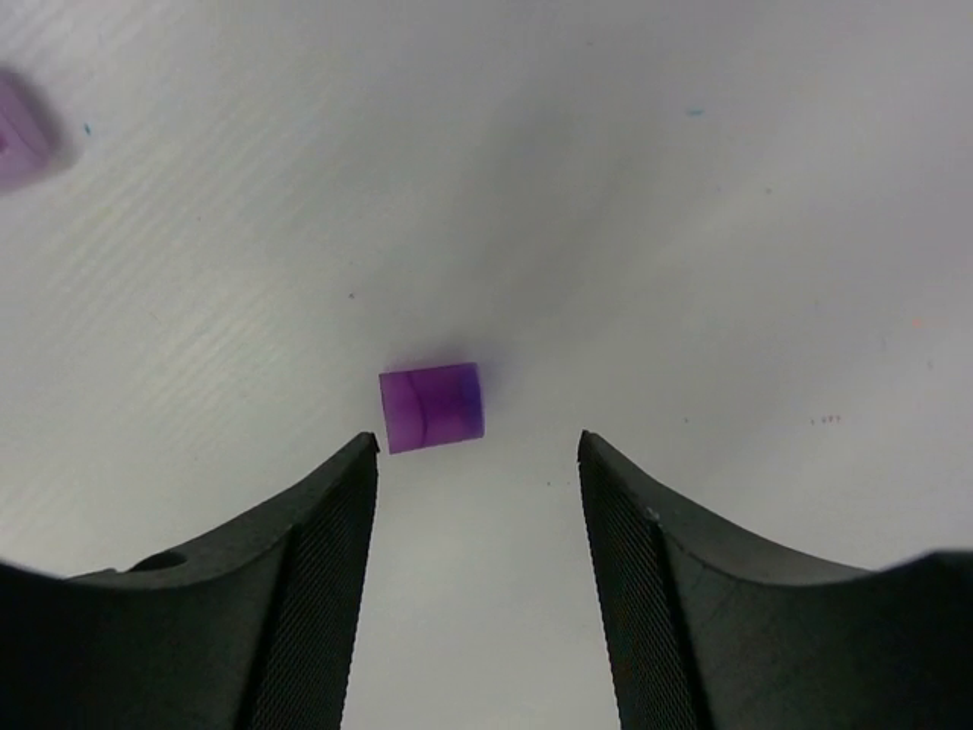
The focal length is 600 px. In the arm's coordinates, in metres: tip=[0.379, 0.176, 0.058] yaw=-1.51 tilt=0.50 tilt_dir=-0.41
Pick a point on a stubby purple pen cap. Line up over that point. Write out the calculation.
Stubby purple pen cap: at (434, 403)
Going straight down, the gripper lands at: (446, 384)
Offset right in the image ~ -0.004 m
Offset up in the image ~ -0.005 m
Image right, in the arm's axes = (cos(yaw), sin(yaw)) = (cos(-1.51), sin(-1.51)) = (0.061, -0.998)
Image up, in the arm's axes = (-sin(yaw), cos(yaw)) = (0.998, 0.061)
Move = offset right * image right + offset up * image up = -0.004 * (0.061, -0.998) + (-0.005) * (0.998, 0.061) = (-0.005, 0.004) m
Goal = tip + move = (0.379, 0.176) + (-0.005, 0.004) = (0.374, 0.180) m
Length of the move = sqrt((-0.005)**2 + 0.004**2) = 0.006 m
Lined up before the move (within 0.02 m)? 0.006 < 0.02, so yes
